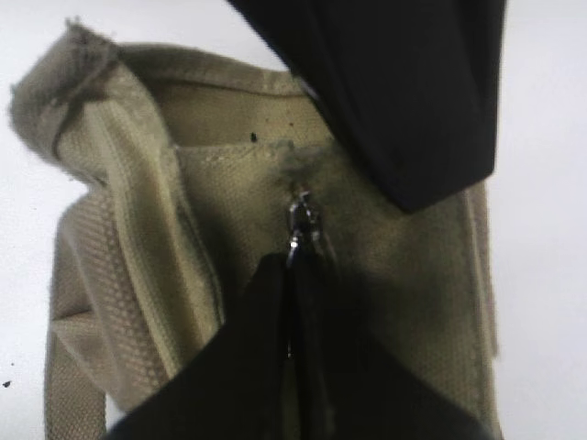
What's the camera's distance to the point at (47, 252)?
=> The point at (47, 252) is at a depth of 24.0 cm.
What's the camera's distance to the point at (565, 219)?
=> The point at (565, 219) is at a depth of 28.2 cm.
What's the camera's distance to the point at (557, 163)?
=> The point at (557, 163) is at a depth of 28.5 cm.
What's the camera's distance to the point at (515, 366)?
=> The point at (515, 366) is at a depth of 27.4 cm.
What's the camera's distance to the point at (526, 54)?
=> The point at (526, 54) is at a depth of 28.9 cm.
